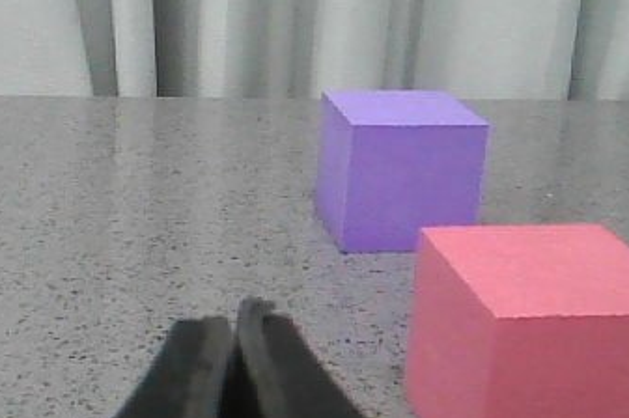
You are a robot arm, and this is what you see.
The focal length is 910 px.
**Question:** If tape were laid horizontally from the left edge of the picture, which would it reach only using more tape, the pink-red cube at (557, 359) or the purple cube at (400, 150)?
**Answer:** the pink-red cube

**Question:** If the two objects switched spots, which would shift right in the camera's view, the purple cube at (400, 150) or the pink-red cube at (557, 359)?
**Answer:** the purple cube

